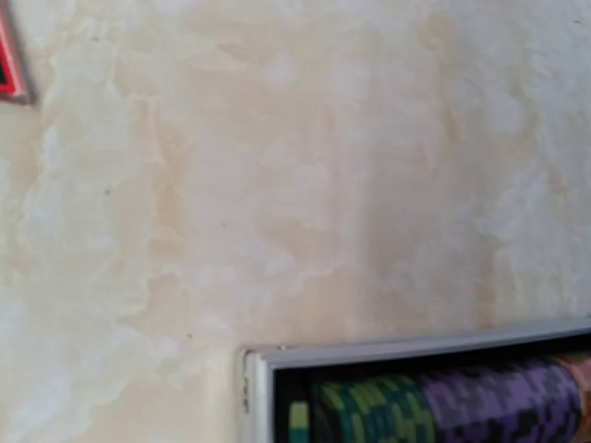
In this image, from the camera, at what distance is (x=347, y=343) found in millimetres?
174

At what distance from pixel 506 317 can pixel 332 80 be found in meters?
0.132

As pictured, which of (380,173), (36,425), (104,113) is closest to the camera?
(36,425)

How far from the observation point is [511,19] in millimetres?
245

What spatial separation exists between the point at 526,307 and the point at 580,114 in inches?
5.05

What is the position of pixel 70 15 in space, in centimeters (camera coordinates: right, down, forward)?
(-8.4, -7.9, 16.1)

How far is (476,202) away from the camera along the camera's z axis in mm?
208

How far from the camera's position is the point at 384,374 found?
145mm

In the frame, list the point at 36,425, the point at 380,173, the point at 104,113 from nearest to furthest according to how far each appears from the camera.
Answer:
the point at 36,425
the point at 104,113
the point at 380,173

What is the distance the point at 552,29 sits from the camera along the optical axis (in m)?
0.259

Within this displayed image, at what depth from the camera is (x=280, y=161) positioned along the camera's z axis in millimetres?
179

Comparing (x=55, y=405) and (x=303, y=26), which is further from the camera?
(x=303, y=26)

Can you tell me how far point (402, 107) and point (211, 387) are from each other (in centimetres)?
14.1

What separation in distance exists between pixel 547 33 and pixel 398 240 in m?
0.179

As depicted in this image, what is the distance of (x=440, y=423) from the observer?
0.133 metres

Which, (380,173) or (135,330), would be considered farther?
(380,173)

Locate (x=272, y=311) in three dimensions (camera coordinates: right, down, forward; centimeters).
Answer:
(-0.6, 3.2, 16.7)

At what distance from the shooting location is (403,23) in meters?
0.215

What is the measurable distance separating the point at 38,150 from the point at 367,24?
0.494 feet

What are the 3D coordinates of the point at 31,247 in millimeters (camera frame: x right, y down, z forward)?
(-85, 9, 143)

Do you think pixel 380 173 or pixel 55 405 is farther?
pixel 380 173

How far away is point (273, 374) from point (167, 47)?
0.412 ft

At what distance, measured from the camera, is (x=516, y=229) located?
215mm
